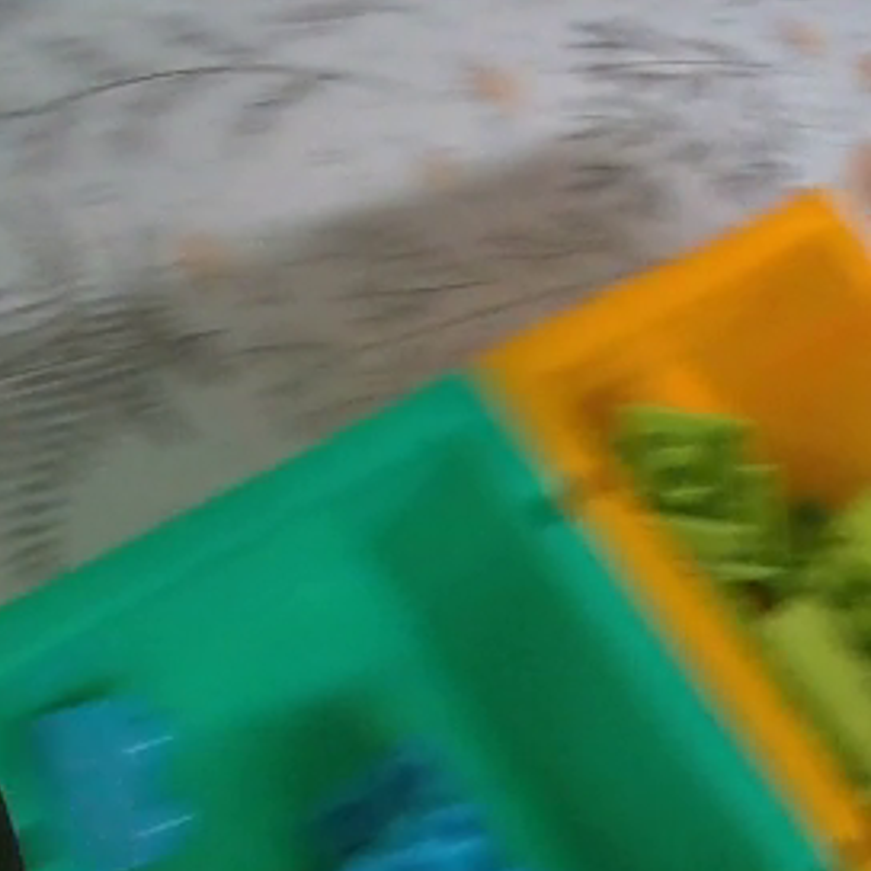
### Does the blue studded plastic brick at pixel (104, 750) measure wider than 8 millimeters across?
Yes

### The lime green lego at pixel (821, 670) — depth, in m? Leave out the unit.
0.309

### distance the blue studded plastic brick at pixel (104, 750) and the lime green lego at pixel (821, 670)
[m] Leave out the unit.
0.167

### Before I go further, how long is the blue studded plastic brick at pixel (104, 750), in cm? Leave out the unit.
3.2

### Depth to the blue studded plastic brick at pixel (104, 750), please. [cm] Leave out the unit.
23.5

